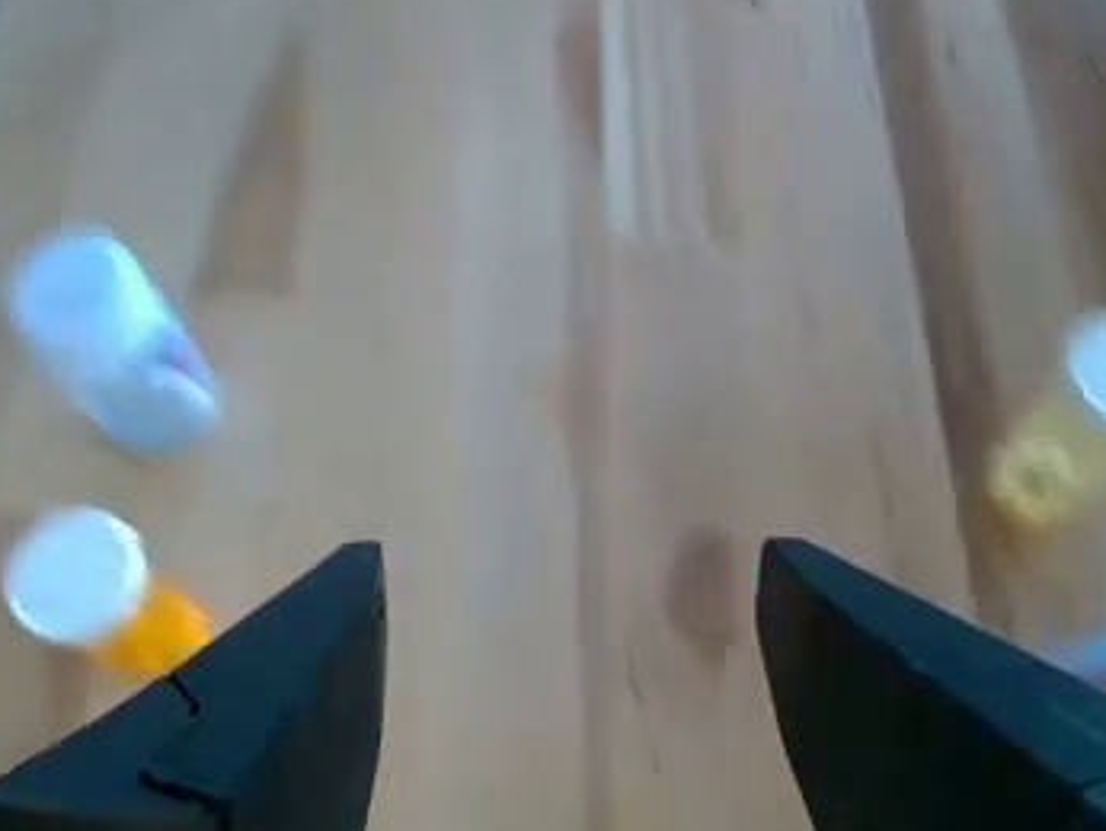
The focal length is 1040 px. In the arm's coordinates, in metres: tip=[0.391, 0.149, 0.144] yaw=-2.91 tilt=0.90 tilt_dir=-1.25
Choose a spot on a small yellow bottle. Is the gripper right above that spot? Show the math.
Small yellow bottle: at (103, 608)
Where the gripper would land: (609, 814)
Error right in the image ≈ -0.099 m
Error up in the image ≈ 0.030 m
Image right, in the arm's axes = (cos(yaw), sin(yaw)) = (cos(-2.91), sin(-2.91)) = (-0.973, -0.230)
Image up, in the arm's axes = (-sin(yaw), cos(yaw)) = (0.230, -0.973)
Move = error right × image right + error up × image up = -0.099 × (-0.973, -0.230) + 0.030 × (0.230, -0.973) = (0.103, -0.006) m
Target = tip + move = (0.391, 0.149) + (0.103, -0.006) = (0.494, 0.143) m
Distance to move = √(0.103² + (-0.006)²) = 0.103 m
Lined up (within 0.02 m)? 0.103 ≥ 0.02, so no
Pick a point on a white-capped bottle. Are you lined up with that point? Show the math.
White-capped bottle: at (97, 321)
Where the gripper would land: (609, 814)
Error right in the image ≈ -0.114 m
Error up in the image ≈ 0.100 m
Image right, in the arm's axes = (cos(yaw), sin(yaw)) = (cos(-2.91), sin(-2.91)) = (-0.973, -0.230)
Image up, in the arm's axes = (-sin(yaw), cos(yaw)) = (0.230, -0.973)
Move = error right × image right + error up × image up = -0.114 × (-0.973, -0.230) + 0.100 × (0.230, -0.973) = (0.134, -0.071) m
Target = tip + move = (0.391, 0.149) + (0.134, -0.071) = (0.525, 0.078) m
Distance to move = √(0.134² + (-0.071)²) = 0.152 m
Lined up (within 0.02 m)? 0.152 ≥ 0.02, so no
